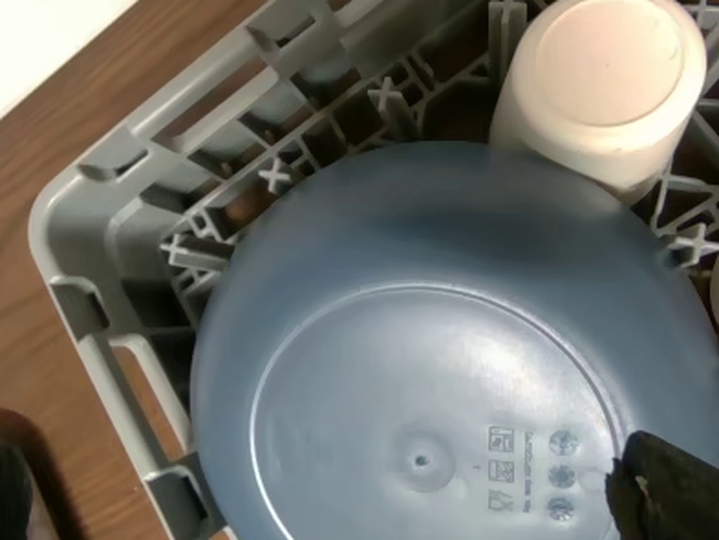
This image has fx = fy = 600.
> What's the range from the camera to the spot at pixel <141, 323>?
11.1 inches
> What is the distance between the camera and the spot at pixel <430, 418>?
7.2 inches
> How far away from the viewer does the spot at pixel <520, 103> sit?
7.8 inches
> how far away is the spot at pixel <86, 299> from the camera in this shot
10.2 inches
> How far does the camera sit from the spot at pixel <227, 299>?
8.3 inches
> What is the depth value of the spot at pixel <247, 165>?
12.6 inches
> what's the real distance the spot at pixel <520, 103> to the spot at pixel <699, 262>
4.9 inches
